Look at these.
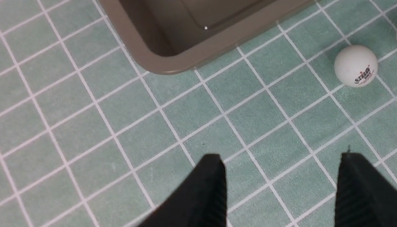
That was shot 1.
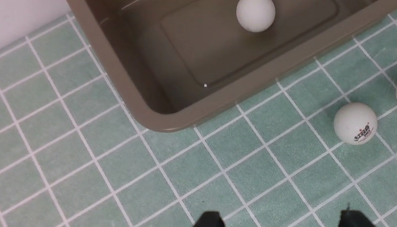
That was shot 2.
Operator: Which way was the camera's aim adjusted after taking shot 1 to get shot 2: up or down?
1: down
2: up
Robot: 2
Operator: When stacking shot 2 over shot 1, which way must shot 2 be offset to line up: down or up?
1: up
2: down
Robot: 1
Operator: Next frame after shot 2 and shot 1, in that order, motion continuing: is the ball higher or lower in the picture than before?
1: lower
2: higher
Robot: 2
